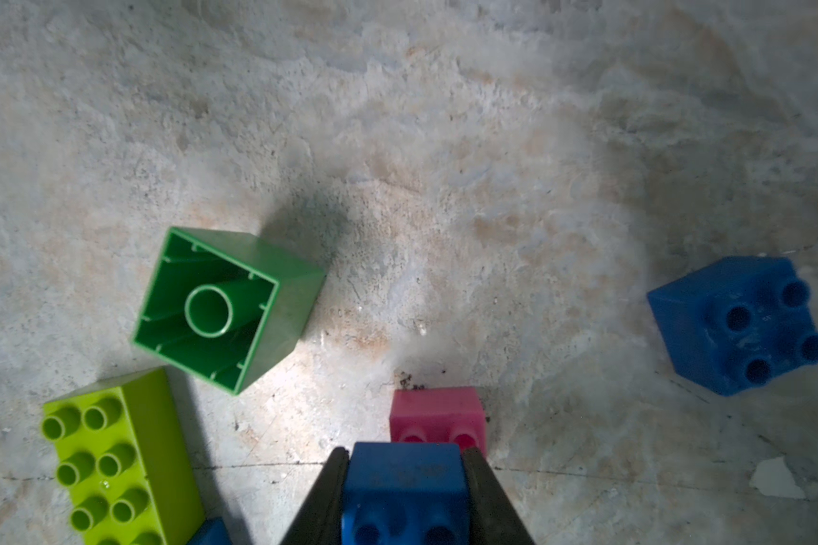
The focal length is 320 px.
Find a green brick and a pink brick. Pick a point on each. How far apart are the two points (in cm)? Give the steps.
Green brick: at (229, 306), depth ≈ 8.6 cm
Pink brick: at (436, 413), depth ≈ 10.6 cm
Gap in the image plane ≈ 6.7 cm
Depth gap = 10.6 − 8.6 = 2.0 cm
Distance = √(gap in the image plane² + depth gap²) = √(6.7² + 2.0²) = 7.0 cm
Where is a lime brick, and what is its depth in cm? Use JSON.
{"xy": [115, 470], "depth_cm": 11.4}
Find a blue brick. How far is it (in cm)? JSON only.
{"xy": [406, 499], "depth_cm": 7.2}
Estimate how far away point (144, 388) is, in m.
0.120
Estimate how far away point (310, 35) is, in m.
0.116
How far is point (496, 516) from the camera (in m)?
0.068
